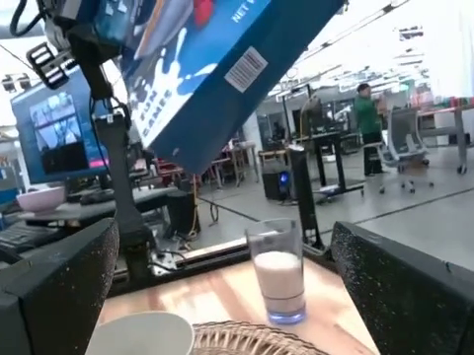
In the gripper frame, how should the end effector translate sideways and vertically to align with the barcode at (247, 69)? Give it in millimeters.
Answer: 25 right, 49 up
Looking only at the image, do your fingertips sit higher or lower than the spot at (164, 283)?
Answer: higher
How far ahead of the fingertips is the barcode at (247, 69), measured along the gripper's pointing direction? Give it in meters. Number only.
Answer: 0.150
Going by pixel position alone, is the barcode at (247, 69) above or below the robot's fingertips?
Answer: above
